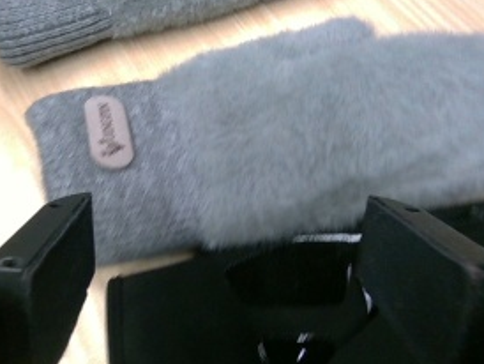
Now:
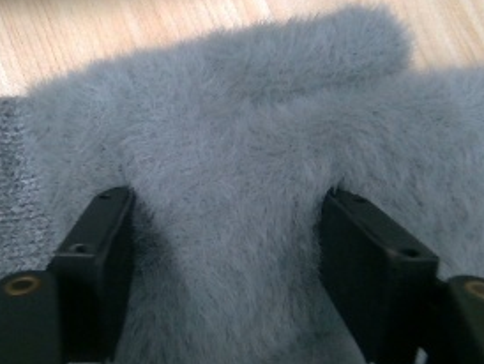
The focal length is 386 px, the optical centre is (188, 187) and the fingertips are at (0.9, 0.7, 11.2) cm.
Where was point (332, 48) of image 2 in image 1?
[328, 33]
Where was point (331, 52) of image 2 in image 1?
[327, 35]
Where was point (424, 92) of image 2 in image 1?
[391, 41]
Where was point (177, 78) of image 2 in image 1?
[243, 54]
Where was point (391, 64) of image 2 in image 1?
[364, 34]
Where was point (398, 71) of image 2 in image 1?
[370, 35]
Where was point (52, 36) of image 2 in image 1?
[159, 60]
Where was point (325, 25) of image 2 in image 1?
[322, 26]
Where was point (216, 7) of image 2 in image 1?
[251, 31]
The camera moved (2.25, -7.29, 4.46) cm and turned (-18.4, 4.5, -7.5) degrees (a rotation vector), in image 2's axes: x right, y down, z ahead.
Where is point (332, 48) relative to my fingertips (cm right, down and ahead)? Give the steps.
In image 1: (328, 33)
Lens distortion: small
Without the rotation = (328, 33) rotated by (18.4, -4.5, 7.5) degrees = (349, -107)
Shift in y = -107 - 48 = -155 px
Pixels from centre = -107 - 187 = -294 px
Depth = (focal length * move down - pixels from centre * move ahead) / shift = (386 * (-7.29) - (-294) * 4.46) / (-155) = (-2813.94 - (-1311.24)) / (-155) = -1502.7 / (-155) = 9.7 cm
Right of the camera = (x - centre x) * depth / focal length = (332 - 188) * 9.7 / 386 = 3.6 cm
Down from the camera = (y - centre y) * depth / focal length = (48 - 187) * 9.7 / 386 = -3.5 cm
Offset = (right, down, depth) - fingertips = (3.6, -3.5, 9.7) - (0.9, 0.7, 11.2) = (2.7, -4.2, -1.5) cm
Between the fingers? no
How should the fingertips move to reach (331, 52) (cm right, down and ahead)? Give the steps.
In image 1: (327, 35)
Lens distortion: small
Without the rotation = (327, 35) rotated by (18.4, -4.5, 7.5) degrees = (348, -104)
Shift in y = -104 - 52 = -156 px
Pixels from centre = -104 - 187 = -291 px
Depth = (focal length * move down - pixels from centre * move ahead) / shift = (386 * (-7.29) - (-291) * 4.46) / (-156) = (-2813.94 - (-1297.86)) / (-156) = -1516.08 / (-156) = 9.7 cm
Right of the camera = (x - centre x) * depth / focal length = (331 - 188) * 9.7 / 386 = 3.6 cm
Down from the camera = (y - centre y) * depth / focal length = (52 - 187) * 9.7 / 386 = -3.4 cm
Offset = (right, down, depth) - fingertips = (3.6, -3.4, 9.7) - (0.9, 0.7, 11.2) = (2.7, -4.1, -1.5) cm
Between the fingers? no
